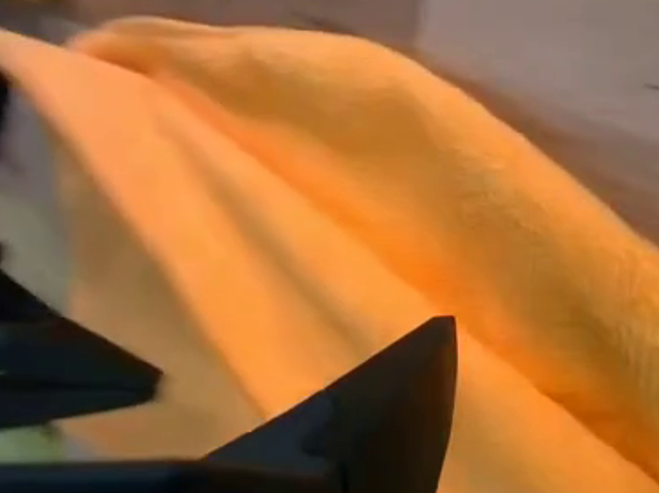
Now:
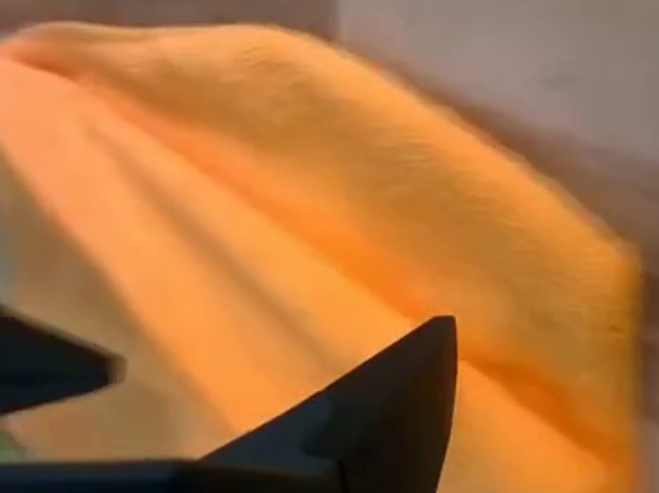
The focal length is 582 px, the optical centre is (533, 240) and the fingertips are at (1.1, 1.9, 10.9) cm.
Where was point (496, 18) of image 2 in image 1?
[590, 25]
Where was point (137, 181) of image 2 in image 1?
[206, 180]
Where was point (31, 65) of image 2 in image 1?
[109, 61]
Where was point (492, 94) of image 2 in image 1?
[583, 103]
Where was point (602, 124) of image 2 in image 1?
out of view
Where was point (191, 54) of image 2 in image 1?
[270, 52]
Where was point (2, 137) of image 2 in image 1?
[75, 131]
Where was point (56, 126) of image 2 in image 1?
[129, 121]
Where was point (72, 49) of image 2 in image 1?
[152, 43]
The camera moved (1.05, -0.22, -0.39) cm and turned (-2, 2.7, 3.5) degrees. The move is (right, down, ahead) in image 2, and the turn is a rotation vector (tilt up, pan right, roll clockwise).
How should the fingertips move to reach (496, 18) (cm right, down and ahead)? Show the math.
Match in image 1: (590, 25)
Lens distortion: small
With the camera's turn undone = (590, 25) rotated by (2, -2.7, -3.5) degrees = (549, 0)
Parallax in x = 549 - 496 = 53 px
Pixels from centre = 549 - 533 = 16 px
Depth = (focal length * move right - pixels from centre * move ahead) / parallax = (582 * 1.05 - 16 * (-0.39)) / 53 = (611.1 - (-6.24)) / 53 = 617.34 / 53 = 11.6 cm
Right of the camera = (x - centre x) * depth / focal length = (496 - 533) * 11.6 / 582 = -0.7 cm
Down from the camera = (y - centre y) * depth / focal length = (18 - 240) * 11.6 / 582 = -4.4 cm
Offset = (right, down, depth) - fingertips = (-0.7, -4.4, 11.6) - (1.1, 1.9, 10.9) = (-1.8, -6.3, 0.7) cm
Between the fingers? no
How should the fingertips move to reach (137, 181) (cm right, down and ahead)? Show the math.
Match in image 1: (206, 180)
Lens distortion: small
With the camera's turn undone = (206, 180) rotated by (2, -2.7, -3.5) degrees = (164, 179)
Parallax in x = 164 - 137 = 27 px
Pixels from centre = 164 - 533 = -369 px
Depth = (focal length * move right - pixels from centre * move ahead) / parallax = (582 * 1.05 - (-369) * (-0.39)) / 27 = (611.1 - 143.91) / 27 = 467.19 / 27 = 17.3 cm
Right of the camera = (x - centre x) * depth / focal length = (137 - 533) * 17.3 / 582 = -11.8 cm
Down from the camera = (y - centre y) * depth / focal length = (181 - 240) * 17.3 / 582 = -1.8 cm
Offset = (right, down, depth) - fingertips = (-11.8, -1.8, 17.3) - (1.1, 1.9, 10.9) = (-12.9, -3.7, 6.4) cm
Between the fingers? no
